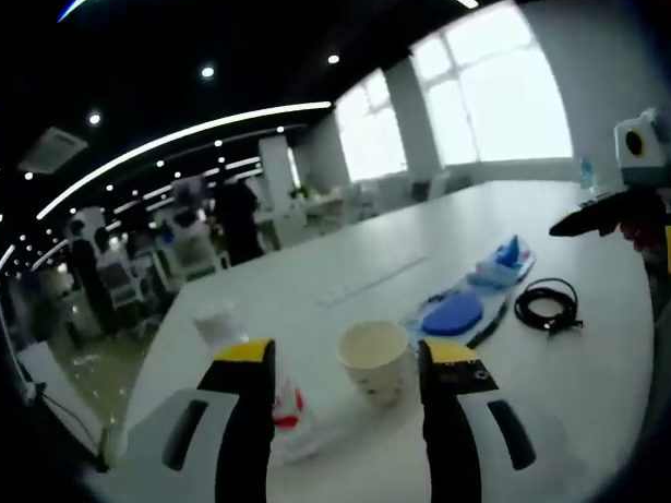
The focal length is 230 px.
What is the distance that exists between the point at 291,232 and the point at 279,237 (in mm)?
178

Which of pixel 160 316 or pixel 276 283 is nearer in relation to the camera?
pixel 276 283

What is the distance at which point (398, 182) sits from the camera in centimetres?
259.6

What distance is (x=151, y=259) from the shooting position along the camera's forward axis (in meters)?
2.567

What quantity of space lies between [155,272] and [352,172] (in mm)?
3995

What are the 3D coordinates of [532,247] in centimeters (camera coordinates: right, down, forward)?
(48.9, -0.6, 42.1)

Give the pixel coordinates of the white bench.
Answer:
[598,359]

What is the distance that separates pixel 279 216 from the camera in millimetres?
3049

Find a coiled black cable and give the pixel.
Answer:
[547, 306]

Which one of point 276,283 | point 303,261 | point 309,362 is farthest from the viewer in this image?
point 303,261

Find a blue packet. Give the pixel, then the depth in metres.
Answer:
[502, 263], 0.359 metres

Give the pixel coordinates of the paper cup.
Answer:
(375,361)

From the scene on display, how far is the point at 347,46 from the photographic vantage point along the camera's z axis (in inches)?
95.88

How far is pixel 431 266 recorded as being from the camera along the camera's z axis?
505 millimetres

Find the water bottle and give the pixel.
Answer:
(279, 399)

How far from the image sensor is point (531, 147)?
1466mm

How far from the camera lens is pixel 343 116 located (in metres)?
4.047

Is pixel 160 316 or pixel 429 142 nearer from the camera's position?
pixel 160 316

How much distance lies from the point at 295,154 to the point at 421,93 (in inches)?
177.40

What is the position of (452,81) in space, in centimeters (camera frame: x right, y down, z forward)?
(134.7, -198.9, 190.5)

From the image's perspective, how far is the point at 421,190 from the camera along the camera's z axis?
2.462 metres

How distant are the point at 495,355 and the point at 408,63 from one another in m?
3.458
